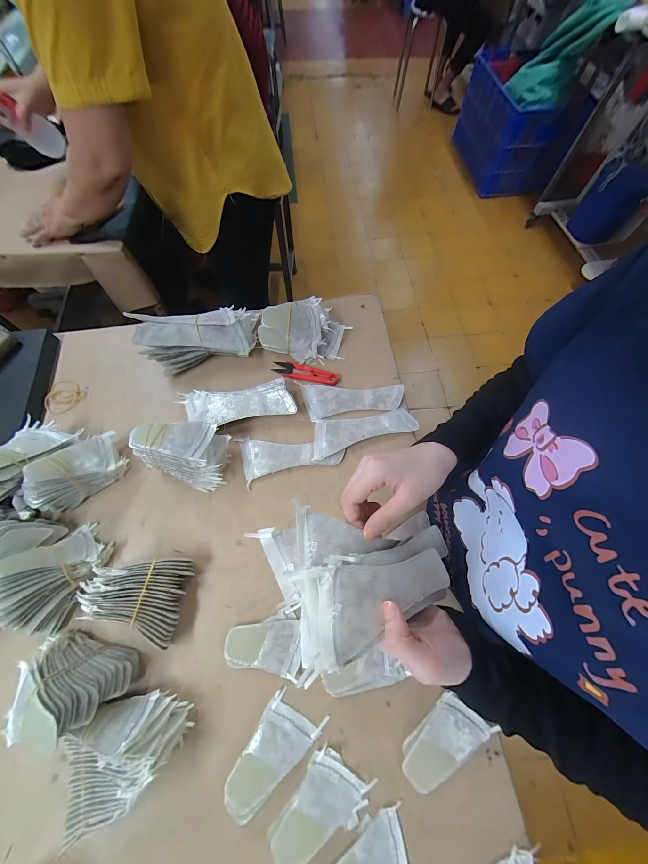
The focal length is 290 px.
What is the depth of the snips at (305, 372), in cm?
49.9
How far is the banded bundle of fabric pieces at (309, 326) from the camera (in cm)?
50.4
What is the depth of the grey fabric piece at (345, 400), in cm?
47.4
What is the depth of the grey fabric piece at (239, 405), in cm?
46.5
